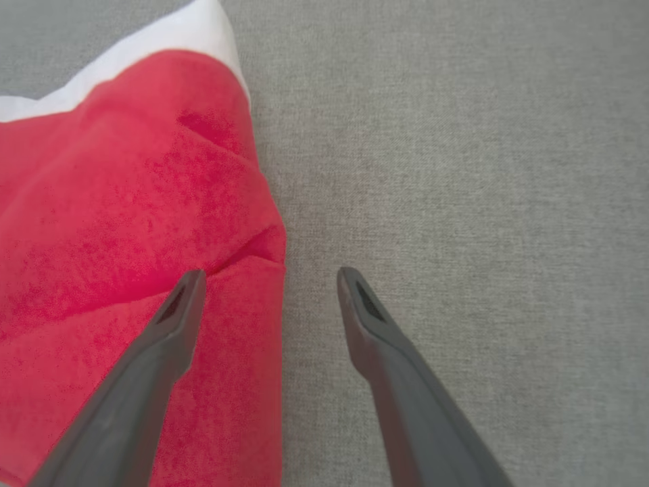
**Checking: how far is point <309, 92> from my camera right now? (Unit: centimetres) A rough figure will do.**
~16 centimetres

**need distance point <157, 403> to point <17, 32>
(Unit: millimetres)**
~282 millimetres

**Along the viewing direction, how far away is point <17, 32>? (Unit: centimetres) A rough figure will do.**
~20 centimetres

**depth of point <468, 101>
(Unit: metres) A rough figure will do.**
~0.16 metres

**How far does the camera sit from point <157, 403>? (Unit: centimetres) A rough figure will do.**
~7 centimetres

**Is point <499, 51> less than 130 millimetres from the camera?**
No

